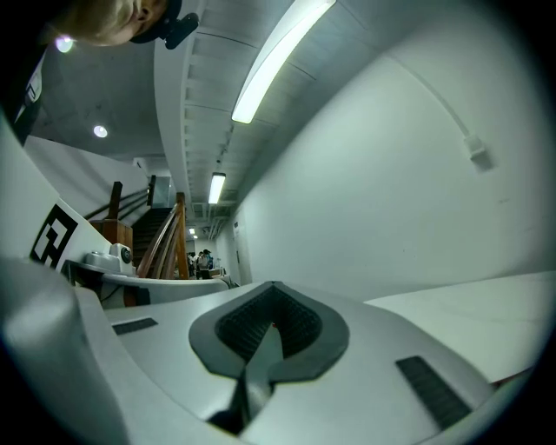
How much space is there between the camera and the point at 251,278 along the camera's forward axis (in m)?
2.63

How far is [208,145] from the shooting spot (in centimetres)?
156.2

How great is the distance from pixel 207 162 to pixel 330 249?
2.16 metres

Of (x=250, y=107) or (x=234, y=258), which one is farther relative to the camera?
(x=234, y=258)

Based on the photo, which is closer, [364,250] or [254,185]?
[364,250]

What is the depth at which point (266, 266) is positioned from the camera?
6.460 ft

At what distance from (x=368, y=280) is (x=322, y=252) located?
0.41 meters

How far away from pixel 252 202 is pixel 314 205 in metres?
1.47

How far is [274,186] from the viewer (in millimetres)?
1657

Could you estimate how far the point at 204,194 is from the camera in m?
2.88

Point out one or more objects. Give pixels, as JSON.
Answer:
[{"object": "tabletop", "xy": [486, 312]}]

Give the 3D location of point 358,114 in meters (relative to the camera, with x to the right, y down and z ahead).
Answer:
(0.544, -0.715, 0.656)

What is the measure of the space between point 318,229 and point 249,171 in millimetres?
1889

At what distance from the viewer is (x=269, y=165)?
68.15 inches

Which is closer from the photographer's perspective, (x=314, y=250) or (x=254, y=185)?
(x=314, y=250)

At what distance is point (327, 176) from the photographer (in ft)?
3.12

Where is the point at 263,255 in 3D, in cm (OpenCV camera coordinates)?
(-22.3, 56.7, 201.9)

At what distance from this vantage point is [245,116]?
95.9 centimetres
